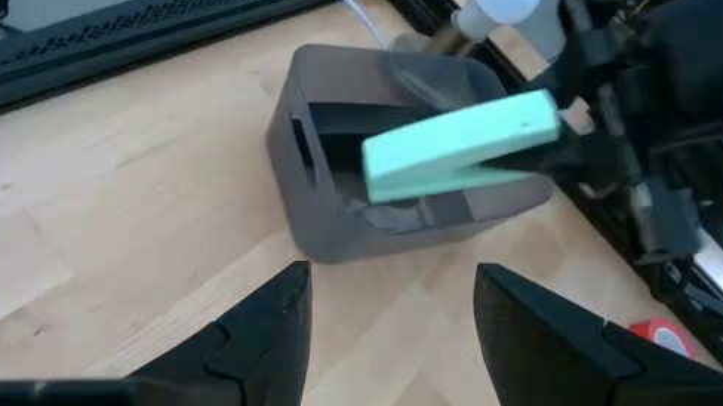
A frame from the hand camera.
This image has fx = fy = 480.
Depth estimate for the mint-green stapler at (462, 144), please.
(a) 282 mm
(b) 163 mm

(a) 282 mm

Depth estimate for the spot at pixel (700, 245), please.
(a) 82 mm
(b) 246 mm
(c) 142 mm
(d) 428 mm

(b) 246 mm

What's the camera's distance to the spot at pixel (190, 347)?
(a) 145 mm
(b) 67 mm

(b) 67 mm

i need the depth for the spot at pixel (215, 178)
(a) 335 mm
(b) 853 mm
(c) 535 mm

(a) 335 mm

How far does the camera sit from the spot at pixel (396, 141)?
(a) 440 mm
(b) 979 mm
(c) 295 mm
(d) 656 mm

(c) 295 mm

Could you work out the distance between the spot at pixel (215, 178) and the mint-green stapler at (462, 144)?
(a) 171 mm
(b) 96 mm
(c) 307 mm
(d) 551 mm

(a) 171 mm

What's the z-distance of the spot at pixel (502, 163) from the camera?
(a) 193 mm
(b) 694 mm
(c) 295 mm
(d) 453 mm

(c) 295 mm

